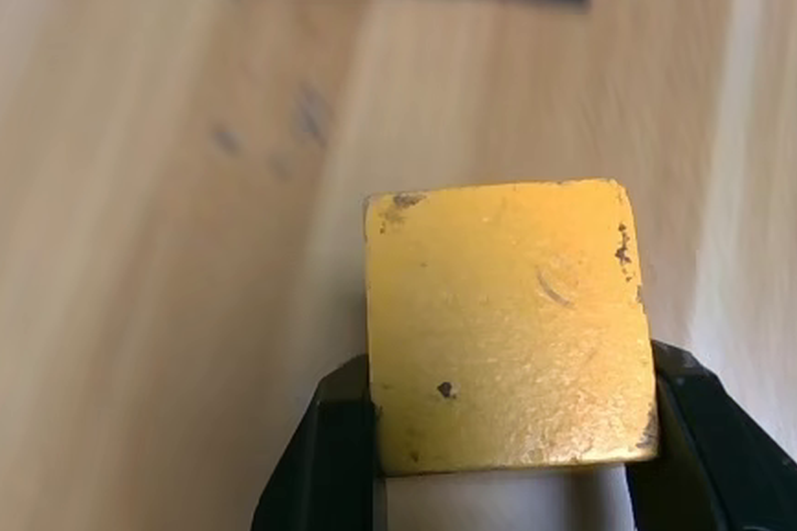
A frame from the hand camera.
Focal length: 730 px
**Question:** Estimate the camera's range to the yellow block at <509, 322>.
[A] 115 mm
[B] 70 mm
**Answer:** [A] 115 mm

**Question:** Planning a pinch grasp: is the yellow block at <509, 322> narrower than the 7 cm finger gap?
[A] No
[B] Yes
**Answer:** [B] Yes

